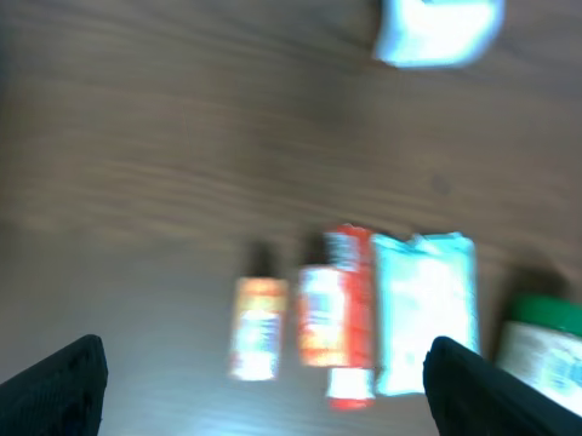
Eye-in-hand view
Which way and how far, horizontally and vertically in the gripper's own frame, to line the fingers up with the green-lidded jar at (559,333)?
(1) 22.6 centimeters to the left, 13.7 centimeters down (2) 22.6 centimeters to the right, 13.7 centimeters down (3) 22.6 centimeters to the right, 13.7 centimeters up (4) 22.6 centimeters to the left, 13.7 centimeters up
2

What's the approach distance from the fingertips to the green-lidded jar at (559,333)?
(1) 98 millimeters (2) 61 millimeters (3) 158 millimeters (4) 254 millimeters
3

